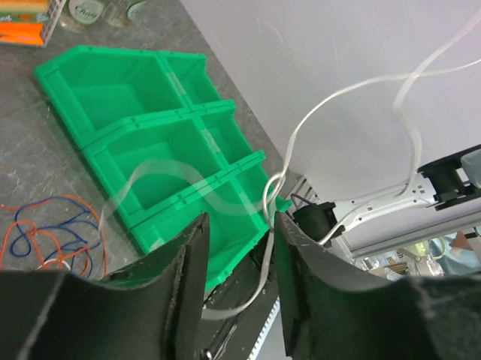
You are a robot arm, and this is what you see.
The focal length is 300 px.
**Question:** Lateral offset direction of the green bin @ (150, 135) relative to the TCP: left or right?
**Answer:** The answer is left.

**Question:** From the fingertips, how far forward (along the gripper axis) is the green bin @ (150, 135)? Roughly is fine.
**Answer:** The green bin @ (150, 135) is 26 centimeters ahead.

